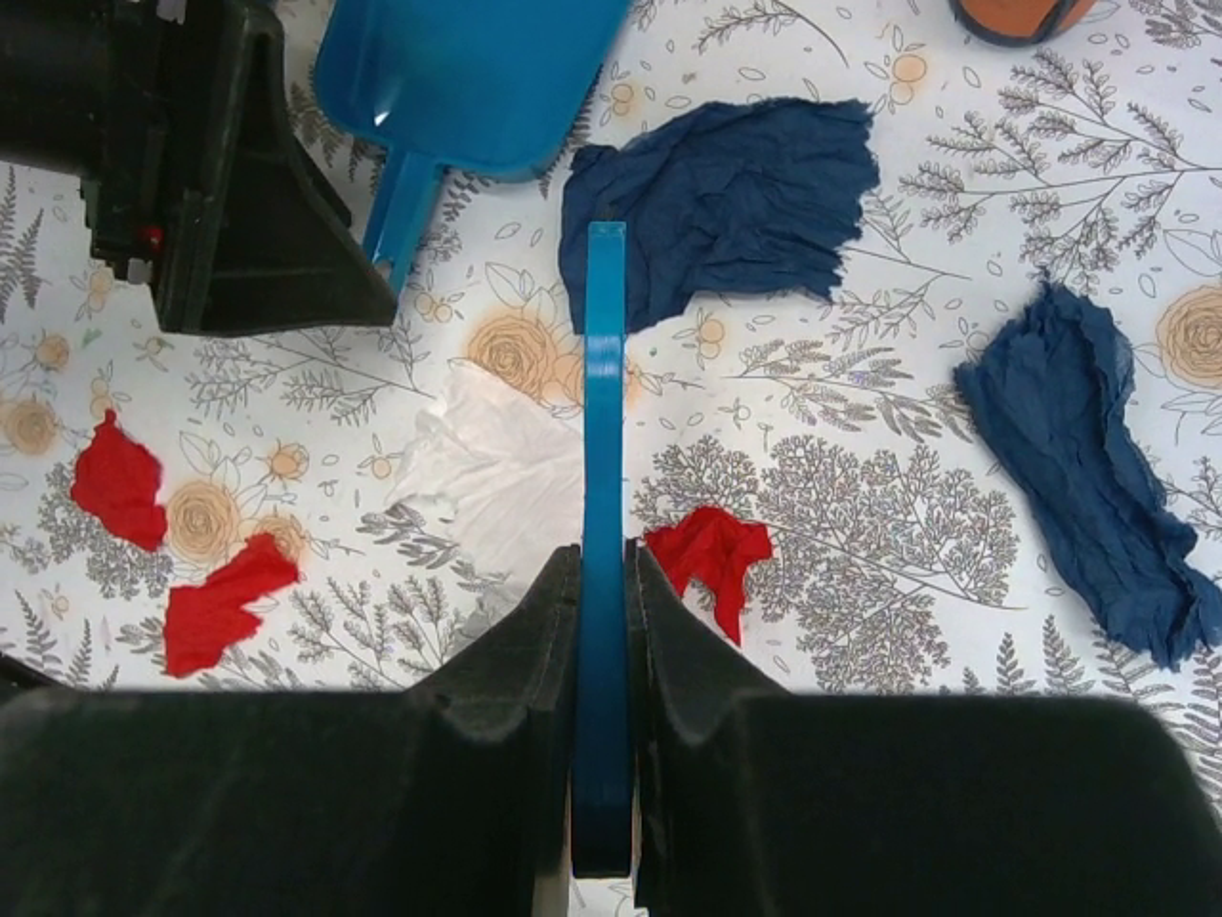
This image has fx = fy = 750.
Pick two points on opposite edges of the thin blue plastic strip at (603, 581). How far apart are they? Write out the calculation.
Actual span ≈ 12.0 cm
Opposite edges: (603, 222), (603, 874)
Apparent span = 874 - 222 = 652 px
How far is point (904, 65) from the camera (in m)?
0.30
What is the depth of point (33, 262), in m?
0.37
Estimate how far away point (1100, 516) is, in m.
0.28
